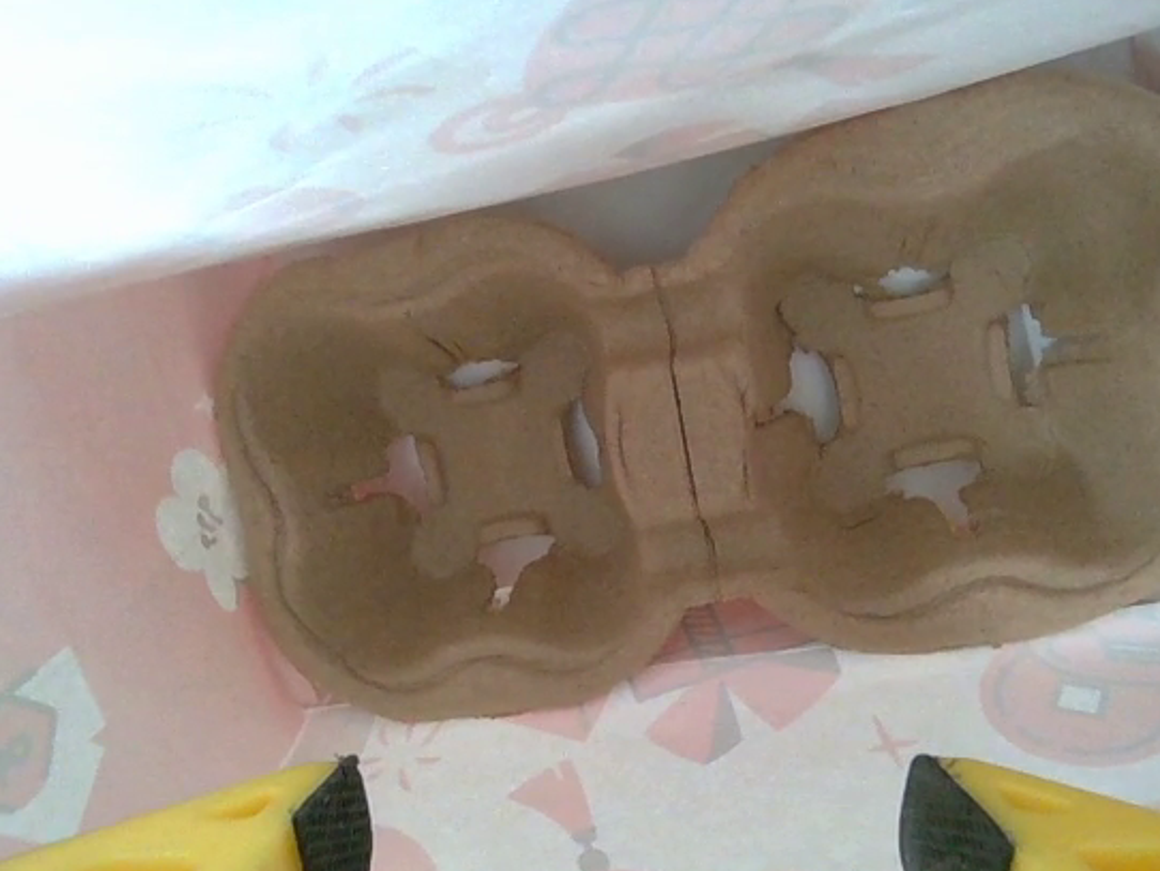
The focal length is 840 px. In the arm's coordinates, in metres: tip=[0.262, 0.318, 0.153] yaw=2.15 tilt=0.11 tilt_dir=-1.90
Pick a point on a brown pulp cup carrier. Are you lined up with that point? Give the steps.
Brown pulp cup carrier: at (698, 439)
Where the gripper would land: (657, 494)
Gap right in the image ≈ 0.008 m
Gap up in the image ≈ 0.012 m
Image right, in the arm's axes = (cos(yaw), sin(yaw)) = (cos(2.15), sin(2.15)) = (-0.547, 0.837)
Image up, in the arm's axes = (-sin(yaw), cos(yaw)) = (-0.837, -0.547)
Move = gap right × image right + gap up × image up = 0.008 × (-0.547, 0.837) + 0.012 × (-0.837, -0.547) = (-0.014, 0.000) m
Goal = tip + move = (0.262, 0.318) + (-0.014, 0.000) = (0.248, 0.318) m
Length of the move = √((-0.014)² + 0.000²) = 0.014 m
Lined up (within 0.02 m)? 0.014 < 0.02, so yes
